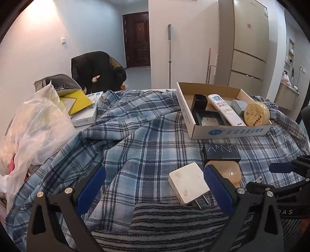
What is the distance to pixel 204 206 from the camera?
0.403 ft

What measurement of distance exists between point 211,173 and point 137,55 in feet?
14.43

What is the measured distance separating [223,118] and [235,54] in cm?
118.9

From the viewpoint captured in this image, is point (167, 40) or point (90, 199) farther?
point (167, 40)

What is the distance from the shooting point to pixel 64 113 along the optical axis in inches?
8.27

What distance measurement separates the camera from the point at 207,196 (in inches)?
5.33

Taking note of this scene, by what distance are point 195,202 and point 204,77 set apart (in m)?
1.72

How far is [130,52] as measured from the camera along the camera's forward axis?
11.398 feet

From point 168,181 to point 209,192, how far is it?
0.06m

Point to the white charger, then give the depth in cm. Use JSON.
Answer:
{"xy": [188, 183], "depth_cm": 13.7}

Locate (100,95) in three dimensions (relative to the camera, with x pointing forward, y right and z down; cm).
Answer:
(35.0, -18.0, -11.8)

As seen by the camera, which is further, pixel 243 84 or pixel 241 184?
pixel 243 84

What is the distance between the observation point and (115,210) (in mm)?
119

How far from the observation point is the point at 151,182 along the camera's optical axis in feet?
0.53

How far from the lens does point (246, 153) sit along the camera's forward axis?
0.19 m

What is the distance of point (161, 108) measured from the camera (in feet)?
0.95

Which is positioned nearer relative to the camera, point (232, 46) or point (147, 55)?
point (232, 46)

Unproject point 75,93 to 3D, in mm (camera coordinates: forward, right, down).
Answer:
(347, -290, -138)
